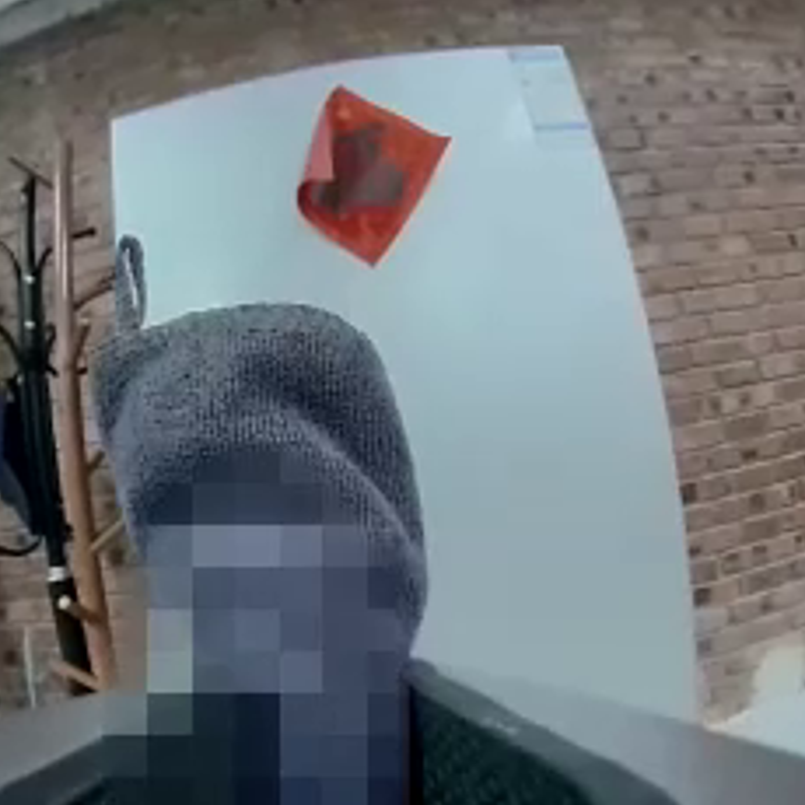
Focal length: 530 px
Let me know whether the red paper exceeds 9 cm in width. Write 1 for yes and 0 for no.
1
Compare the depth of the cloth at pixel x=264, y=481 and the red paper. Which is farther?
the red paper
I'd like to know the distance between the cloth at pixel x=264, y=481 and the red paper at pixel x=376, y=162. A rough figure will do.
47 cm
